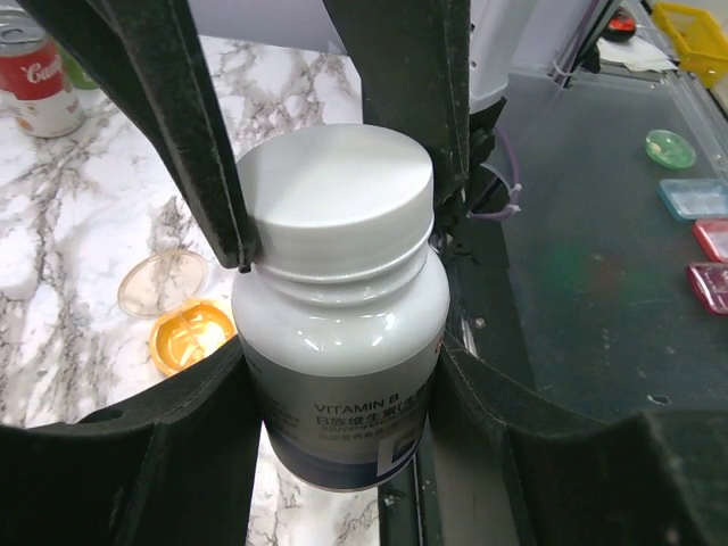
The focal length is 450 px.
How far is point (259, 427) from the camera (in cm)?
12.9
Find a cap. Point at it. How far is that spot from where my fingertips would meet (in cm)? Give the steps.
Where the fingertips would meet: at (347, 334), depth ≈ 14.9 cm
Cap: at (337, 192), depth ≈ 7.7 cm
Ahead = object depth - fingertip depth = 7.7 - 14.9 = -7.2 cm
Right of the fingertips ≈ 0.1 cm
Down from the fingertips ≈ -3.3 cm
Total distance = √(ahead² + right² + down²) = √((-7.2)² + 0.1² + (-3.3)²) = 7.9 cm
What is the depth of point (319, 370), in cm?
8.6
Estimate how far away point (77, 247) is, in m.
0.42
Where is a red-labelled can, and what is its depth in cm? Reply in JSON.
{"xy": [39, 80], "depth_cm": 43.0}
